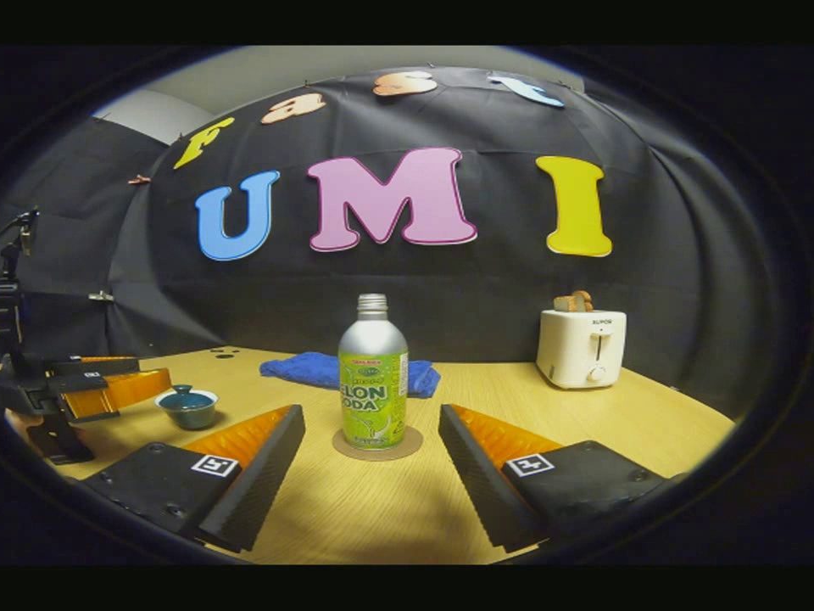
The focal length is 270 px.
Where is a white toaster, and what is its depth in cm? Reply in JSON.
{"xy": [579, 353], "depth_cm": 30.7}
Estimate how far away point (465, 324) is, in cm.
52.7
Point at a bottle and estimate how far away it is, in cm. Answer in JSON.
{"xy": [372, 353], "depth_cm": 22.0}
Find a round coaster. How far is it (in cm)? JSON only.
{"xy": [409, 444], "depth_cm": 24.5}
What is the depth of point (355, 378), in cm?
22.3
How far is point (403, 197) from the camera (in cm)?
49.9
